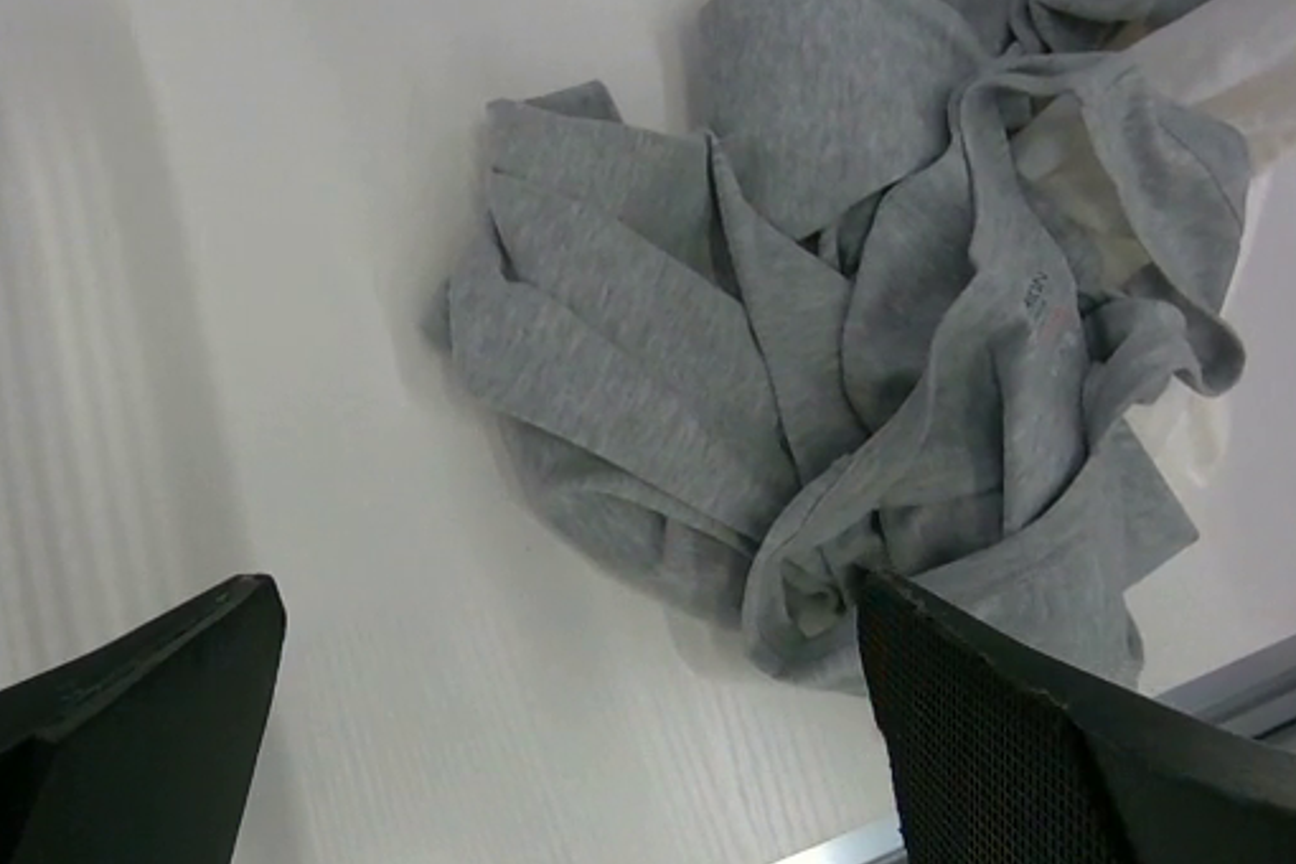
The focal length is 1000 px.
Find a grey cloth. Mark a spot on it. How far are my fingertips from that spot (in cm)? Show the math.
Where the fingertips would meet: pixel (560, 597), depth ≈ 14.9 cm
Grey cloth: pixel (791, 346), depth ≈ 34.0 cm
Ahead = object depth - fingertip depth = 34.0 - 14.9 = 19.1 cm
Right of the fingertips ≈ 8.0 cm
Down from the fingertips ≈ -6.1 cm
Distance = sqrt(ahead^2 + right^2 + down^2) = sqrt(19.1^2 + 8.0^2 + (-6.1)^2) = 21.6 cm
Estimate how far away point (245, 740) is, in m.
0.133
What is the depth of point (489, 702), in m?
0.328
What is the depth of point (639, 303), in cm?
32.1
